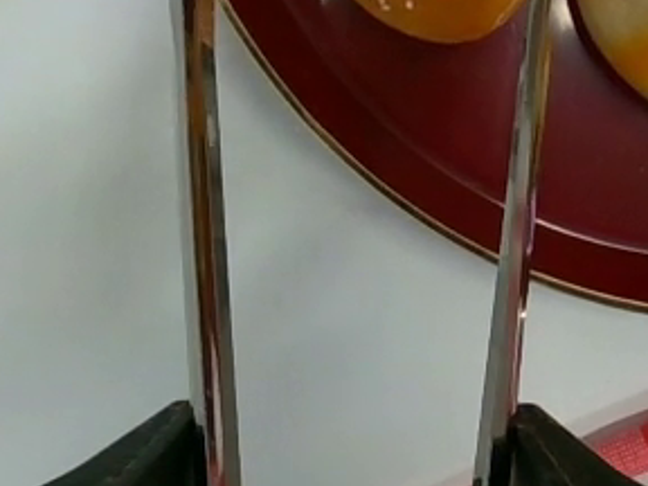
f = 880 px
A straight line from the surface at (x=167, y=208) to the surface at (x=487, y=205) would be 0.092 metres long.
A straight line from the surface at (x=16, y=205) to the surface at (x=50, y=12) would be 0.057 metres long.
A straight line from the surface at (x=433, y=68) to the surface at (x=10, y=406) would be 0.169 metres long.
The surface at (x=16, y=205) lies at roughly 0.268 metres from the camera.
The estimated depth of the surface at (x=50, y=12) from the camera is 0.252 metres.
